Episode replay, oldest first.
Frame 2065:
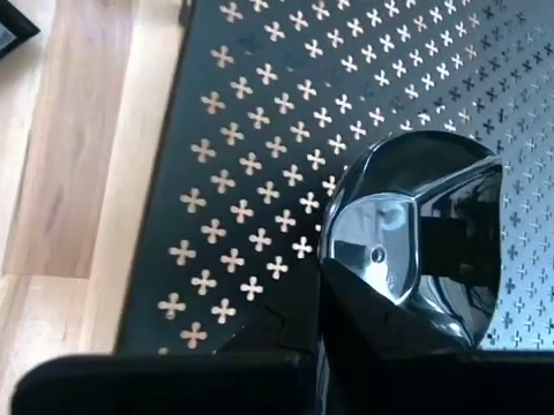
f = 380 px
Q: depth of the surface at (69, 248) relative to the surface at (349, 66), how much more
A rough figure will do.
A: The surface at (69, 248) is 8 cm farther back.
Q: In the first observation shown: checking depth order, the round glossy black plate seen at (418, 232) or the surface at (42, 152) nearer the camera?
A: The closer one is the round glossy black plate seen at (418, 232).
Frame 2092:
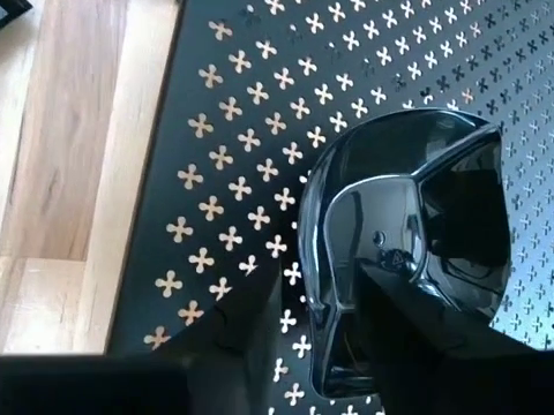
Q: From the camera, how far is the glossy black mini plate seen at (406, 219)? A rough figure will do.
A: Approximately 12 cm.
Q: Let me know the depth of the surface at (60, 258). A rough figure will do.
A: 22 cm, roughly.
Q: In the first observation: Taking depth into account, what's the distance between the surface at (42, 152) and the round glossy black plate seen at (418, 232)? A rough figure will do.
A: About 21 cm, straight-line.
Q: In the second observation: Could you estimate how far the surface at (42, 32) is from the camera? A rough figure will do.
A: 22 cm from the camera.
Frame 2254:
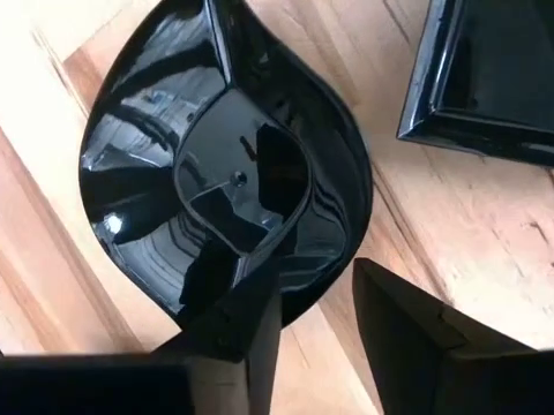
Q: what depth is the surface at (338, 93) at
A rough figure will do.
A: About 11 cm.
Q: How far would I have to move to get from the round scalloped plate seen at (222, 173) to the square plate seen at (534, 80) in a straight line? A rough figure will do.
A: Just about 8 cm.
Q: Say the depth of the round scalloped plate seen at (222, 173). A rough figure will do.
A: I'd say 11 cm.
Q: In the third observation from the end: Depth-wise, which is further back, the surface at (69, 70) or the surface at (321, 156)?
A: Looks like the surface at (69, 70).
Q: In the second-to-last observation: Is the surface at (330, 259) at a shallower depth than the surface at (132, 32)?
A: yep
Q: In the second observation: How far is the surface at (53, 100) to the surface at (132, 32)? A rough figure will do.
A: It comes to 6 cm.
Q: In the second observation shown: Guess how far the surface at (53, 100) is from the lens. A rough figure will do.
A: Roughly 22 cm from the viewpoint.
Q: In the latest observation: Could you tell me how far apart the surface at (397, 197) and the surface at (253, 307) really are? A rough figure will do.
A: Close to 6 cm.
